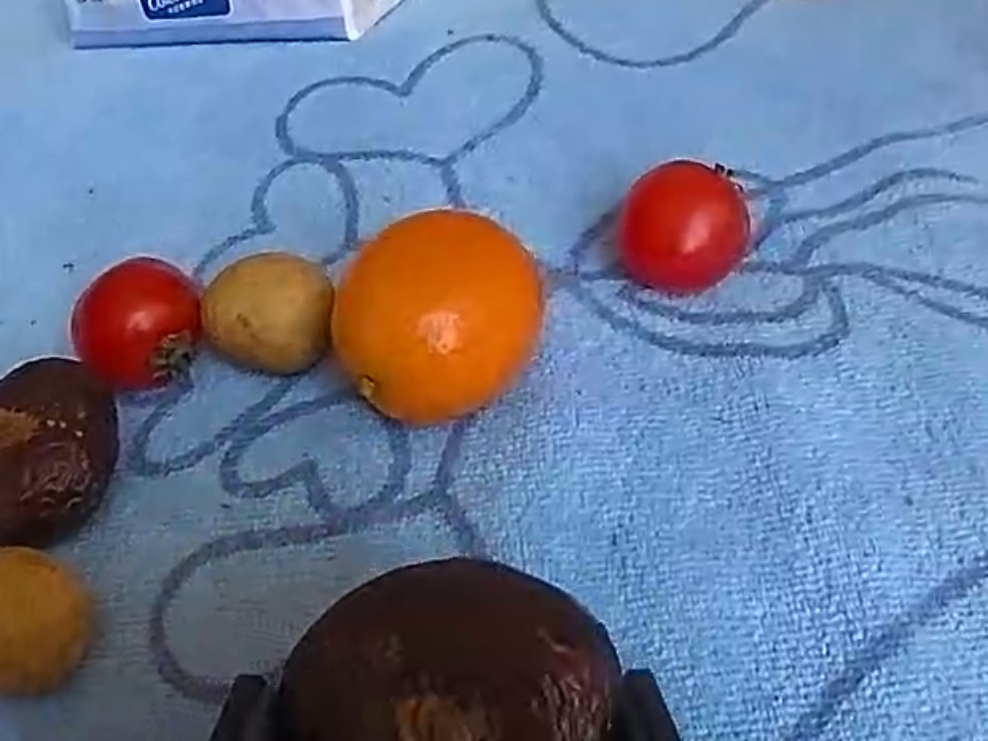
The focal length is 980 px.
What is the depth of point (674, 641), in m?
0.15
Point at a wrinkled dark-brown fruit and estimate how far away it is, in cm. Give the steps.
Position in the image: (448, 703)
Edge pixels: (276, 710), (613, 731)
Size in the image = sqrt((613 - 276)^2 + (731 - 710)^2) = 338 px
True size: about 3.9 cm
Distance from the camera = focal length * true size / size in the image = 980 * 3.9 / 338 = 11.3 cm
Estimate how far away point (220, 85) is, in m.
0.29
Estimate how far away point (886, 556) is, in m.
0.15
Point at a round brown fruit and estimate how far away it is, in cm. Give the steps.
Position in the image: (271, 300)
Edge pixels: (267, 254), (267, 372)
Size in the image = 372 - 254 = 118 px
True size: about 2.4 cm
Distance from the camera = focal length * true size / size in the image = 980 * 2.4 / 118 = 19.9 cm
